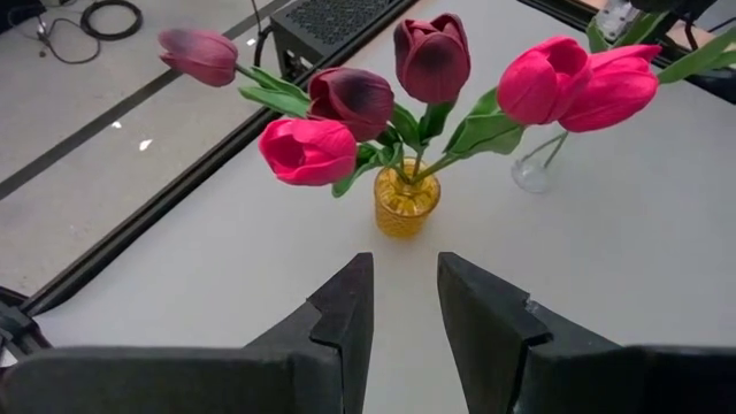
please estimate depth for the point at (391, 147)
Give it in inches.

The depth at the point at (391, 147) is 10.3 in.

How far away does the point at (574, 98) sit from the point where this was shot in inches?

From the viewpoint of this photo, the point at (574, 98) is 6.6 in away.

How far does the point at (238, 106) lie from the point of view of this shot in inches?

The distance from the camera to the point at (238, 106) is 63.6 in.

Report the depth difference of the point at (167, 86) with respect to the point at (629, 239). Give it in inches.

The front-to-back separation from the point at (629, 239) back to the point at (167, 86) is 46.1 in.

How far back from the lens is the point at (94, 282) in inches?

From the viewpoint of this photo, the point at (94, 282) is 16.1 in away.

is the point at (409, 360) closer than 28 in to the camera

Yes.

